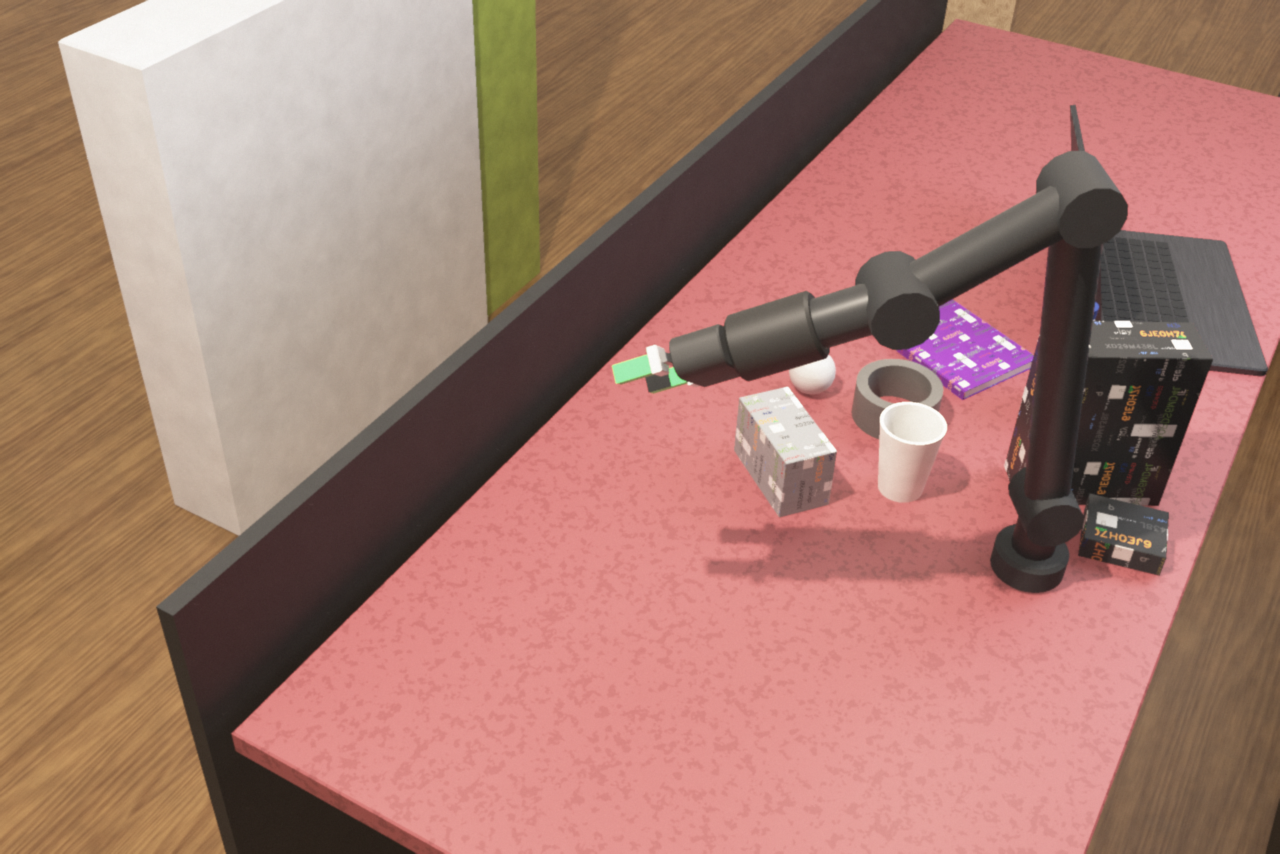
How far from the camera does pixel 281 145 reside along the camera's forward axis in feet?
7.941

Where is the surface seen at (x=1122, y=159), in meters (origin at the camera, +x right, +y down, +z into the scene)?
(0.767, -0.425, 2.188)

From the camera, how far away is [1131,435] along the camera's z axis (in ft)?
4.895

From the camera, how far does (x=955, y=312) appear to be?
182.1 cm

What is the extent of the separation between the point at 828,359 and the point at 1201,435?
45.8cm

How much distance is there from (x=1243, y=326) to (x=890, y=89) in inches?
30.99

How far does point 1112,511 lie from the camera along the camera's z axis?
1510 millimetres

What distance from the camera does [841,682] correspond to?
1.349m

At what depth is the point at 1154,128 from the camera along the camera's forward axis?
89.52 inches

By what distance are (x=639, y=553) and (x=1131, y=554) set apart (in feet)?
1.723

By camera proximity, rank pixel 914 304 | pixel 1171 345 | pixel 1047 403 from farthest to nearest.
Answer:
pixel 1171 345, pixel 1047 403, pixel 914 304

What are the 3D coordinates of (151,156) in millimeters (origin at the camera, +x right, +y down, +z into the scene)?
(-777, -430, 2190)

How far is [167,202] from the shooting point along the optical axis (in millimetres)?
2235

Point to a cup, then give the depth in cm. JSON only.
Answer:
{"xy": [907, 458], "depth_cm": 150.0}

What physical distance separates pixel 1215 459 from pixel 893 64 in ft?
3.547

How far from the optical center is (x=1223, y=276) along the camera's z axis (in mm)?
1912

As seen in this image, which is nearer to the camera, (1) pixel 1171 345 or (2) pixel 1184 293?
(1) pixel 1171 345

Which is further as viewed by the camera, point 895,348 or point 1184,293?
point 1184,293
